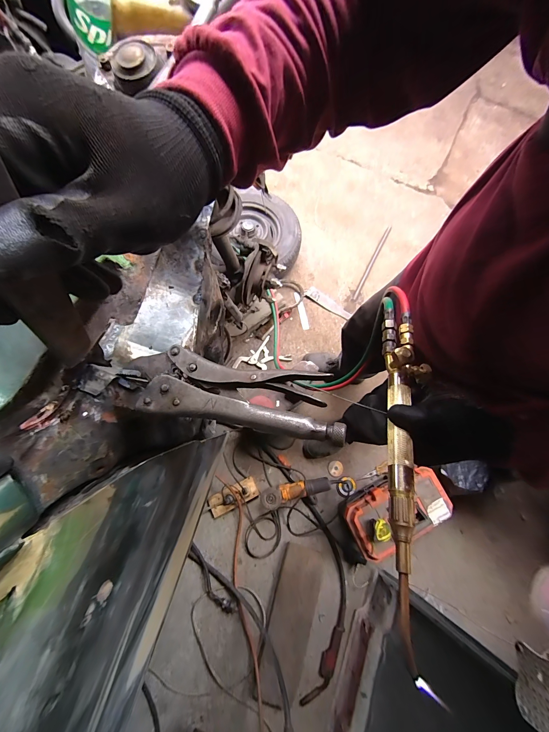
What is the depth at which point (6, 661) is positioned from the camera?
196 millimetres

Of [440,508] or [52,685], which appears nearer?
[52,685]

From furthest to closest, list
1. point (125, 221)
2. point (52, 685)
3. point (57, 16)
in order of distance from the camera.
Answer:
point (57, 16)
point (52, 685)
point (125, 221)

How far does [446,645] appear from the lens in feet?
2.425

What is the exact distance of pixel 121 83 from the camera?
39.9 cm

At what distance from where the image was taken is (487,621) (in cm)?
110.2

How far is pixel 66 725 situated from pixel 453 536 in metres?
1.411

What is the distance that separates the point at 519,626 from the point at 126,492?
5.308 feet

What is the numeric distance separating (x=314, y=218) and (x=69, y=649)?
181.0 centimetres

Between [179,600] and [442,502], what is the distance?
3.431 feet

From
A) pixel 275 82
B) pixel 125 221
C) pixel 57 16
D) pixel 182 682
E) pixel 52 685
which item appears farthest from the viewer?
pixel 182 682

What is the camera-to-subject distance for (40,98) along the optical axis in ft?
0.357

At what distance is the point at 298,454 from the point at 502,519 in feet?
2.942

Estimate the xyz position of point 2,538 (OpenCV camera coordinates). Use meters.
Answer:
(-0.183, 0.116, 0.189)

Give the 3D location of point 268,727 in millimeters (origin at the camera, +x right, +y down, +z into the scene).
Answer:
(-22, 1207, 939)

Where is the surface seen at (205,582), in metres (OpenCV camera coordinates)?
(-0.267, 0.838, 1.088)

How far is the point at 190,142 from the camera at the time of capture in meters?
0.160

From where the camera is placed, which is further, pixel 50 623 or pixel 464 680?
pixel 464 680

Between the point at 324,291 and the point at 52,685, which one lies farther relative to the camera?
the point at 324,291

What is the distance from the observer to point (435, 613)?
32.88 inches

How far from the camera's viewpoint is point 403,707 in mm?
773

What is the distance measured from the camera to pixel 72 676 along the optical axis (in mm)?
234

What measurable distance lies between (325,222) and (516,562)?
1.832 metres
